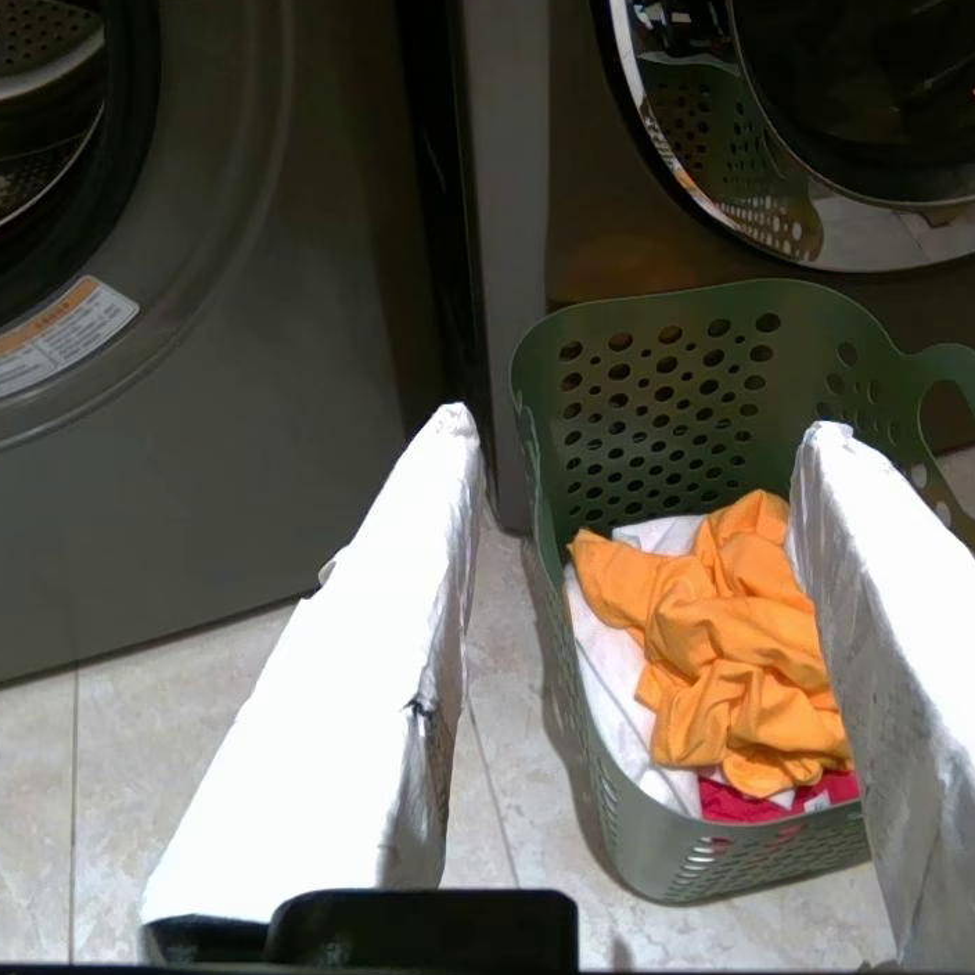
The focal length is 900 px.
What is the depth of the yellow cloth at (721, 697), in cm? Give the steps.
Real size ≈ 18.3 cm
Endpoints: (686, 556), (746, 793)
Apparent size = √((746 − 686)² + (793 − 556)²) = 244 px
Depth = focal length × real size ÷ apparent size = 900 × 18.3 ÷ 244 = 67.5 cm
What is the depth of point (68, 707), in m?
0.780
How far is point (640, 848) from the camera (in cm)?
56.4
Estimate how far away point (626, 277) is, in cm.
64.3
